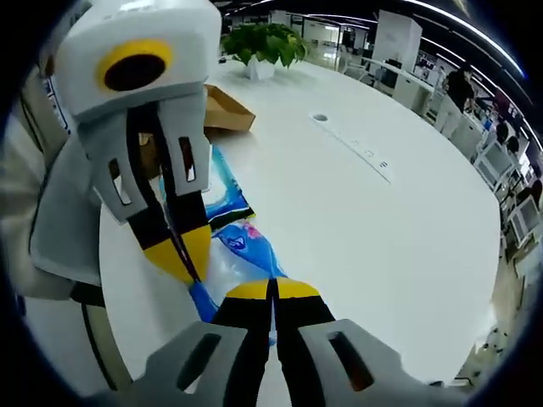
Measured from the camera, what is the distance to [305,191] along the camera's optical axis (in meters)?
0.287

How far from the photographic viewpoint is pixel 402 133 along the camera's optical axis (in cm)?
42.3

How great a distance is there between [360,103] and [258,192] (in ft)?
1.799

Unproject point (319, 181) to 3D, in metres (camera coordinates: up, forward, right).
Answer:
(0.033, 0.300, 0.081)

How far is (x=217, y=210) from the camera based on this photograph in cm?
21.6

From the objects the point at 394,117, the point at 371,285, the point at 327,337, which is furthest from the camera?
the point at 394,117

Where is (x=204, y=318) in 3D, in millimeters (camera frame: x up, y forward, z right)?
(-88, 105, -51)

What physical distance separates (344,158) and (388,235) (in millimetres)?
177

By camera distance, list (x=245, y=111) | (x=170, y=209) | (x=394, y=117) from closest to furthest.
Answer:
(x=170, y=209)
(x=245, y=111)
(x=394, y=117)

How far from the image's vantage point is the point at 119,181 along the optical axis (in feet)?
1.021

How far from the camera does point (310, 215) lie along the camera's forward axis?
26.1 centimetres

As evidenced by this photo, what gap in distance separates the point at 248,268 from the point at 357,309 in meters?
0.155

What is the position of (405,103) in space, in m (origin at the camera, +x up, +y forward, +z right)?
(1.519, 1.898, 2.082)

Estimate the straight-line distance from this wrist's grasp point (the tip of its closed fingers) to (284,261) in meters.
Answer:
0.095

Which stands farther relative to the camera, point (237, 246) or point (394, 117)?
point (394, 117)

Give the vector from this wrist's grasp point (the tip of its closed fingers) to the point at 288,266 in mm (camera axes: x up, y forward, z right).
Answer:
(-29, 88, 9)

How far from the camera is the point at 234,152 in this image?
13.68 inches

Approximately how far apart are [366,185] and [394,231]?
3.91 inches

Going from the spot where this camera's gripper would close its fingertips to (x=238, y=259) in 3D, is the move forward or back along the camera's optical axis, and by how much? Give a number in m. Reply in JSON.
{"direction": "forward", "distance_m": 0.022}

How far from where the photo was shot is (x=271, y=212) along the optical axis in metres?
0.264

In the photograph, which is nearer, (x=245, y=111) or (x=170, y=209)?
(x=170, y=209)

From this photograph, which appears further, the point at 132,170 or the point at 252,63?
the point at 252,63

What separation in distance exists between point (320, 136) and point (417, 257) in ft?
1.058

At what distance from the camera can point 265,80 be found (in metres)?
0.655

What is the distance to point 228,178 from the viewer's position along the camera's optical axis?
0.254 meters

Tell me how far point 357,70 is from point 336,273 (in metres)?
3.098

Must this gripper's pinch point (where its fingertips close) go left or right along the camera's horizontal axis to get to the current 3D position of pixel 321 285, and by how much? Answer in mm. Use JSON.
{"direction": "right", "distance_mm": 49}
